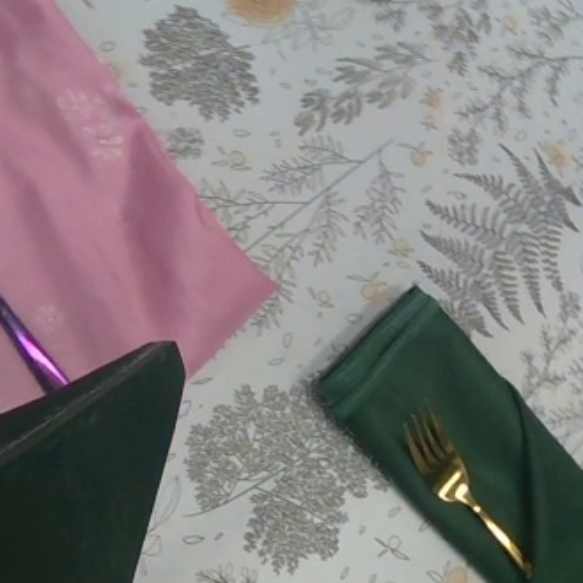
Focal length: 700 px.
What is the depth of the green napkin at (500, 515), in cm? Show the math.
Physical size ≈ 7.7 cm
Edges: (462, 550), (567, 455)
Size in the image = √((567 - 462)² + (550 - 455)²) = 142 px
Depth = focal length · physical size / size in the image = 700 · 7.7 / 142 = 38.0 cm
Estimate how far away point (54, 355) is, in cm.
29.1
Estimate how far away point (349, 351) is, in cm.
34.1
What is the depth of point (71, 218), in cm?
30.1
